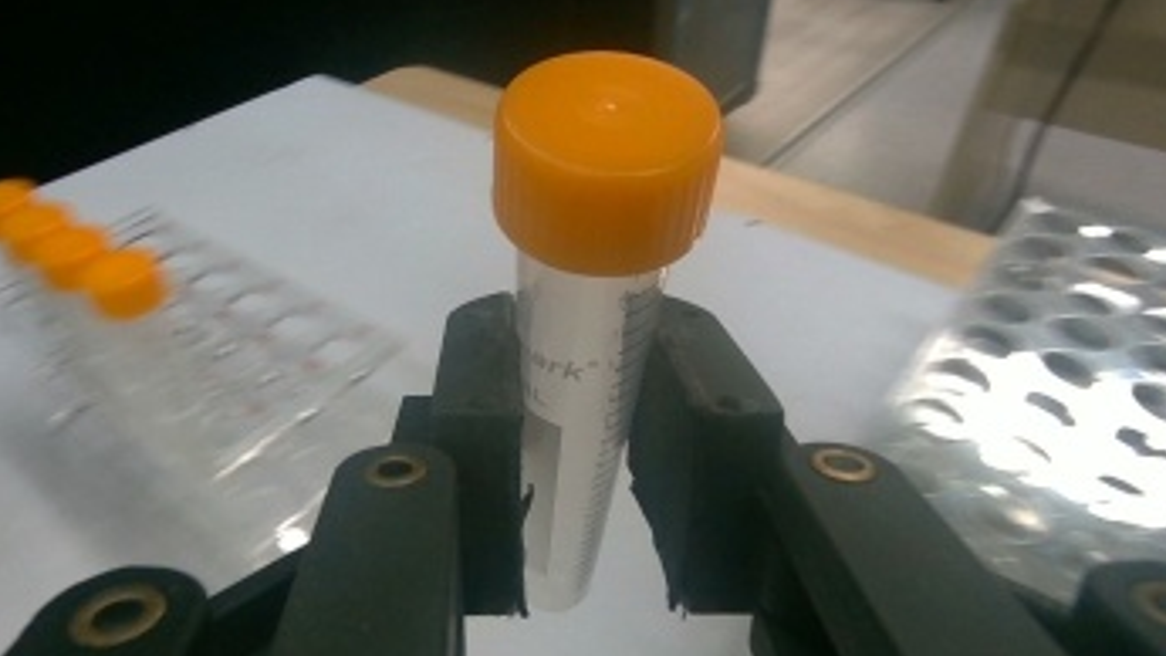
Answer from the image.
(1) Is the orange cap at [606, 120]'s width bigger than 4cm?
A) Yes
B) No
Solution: B
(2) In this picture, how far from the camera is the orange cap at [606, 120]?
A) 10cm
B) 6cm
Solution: B
